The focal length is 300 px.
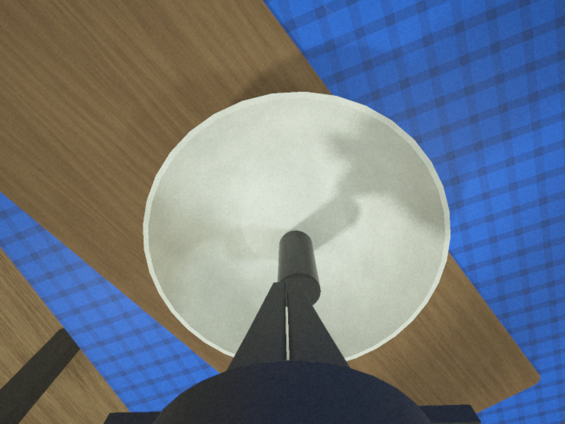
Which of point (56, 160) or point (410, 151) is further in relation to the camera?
point (56, 160)

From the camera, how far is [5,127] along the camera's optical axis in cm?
21.0

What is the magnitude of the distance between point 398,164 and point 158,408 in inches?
12.88

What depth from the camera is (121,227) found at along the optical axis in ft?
0.771

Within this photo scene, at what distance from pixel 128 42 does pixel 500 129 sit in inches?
9.99

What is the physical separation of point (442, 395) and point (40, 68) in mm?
425

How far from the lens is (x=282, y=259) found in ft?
0.646

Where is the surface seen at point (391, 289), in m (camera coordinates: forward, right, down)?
(0.212, 0.076, 0.054)

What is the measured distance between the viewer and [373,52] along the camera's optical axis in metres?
0.193

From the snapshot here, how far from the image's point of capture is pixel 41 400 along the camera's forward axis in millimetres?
1568

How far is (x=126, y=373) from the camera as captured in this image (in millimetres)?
292

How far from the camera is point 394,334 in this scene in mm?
202

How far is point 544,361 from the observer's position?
0.281 metres

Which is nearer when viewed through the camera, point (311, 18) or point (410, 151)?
point (410, 151)

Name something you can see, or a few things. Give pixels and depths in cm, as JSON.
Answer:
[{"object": "cylinder", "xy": [298, 264], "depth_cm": 18.2}, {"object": "bowl", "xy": [311, 190], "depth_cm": 21.8}]

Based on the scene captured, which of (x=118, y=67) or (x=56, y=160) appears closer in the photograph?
(x=118, y=67)

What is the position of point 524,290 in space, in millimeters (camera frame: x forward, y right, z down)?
(254, 204, 66)
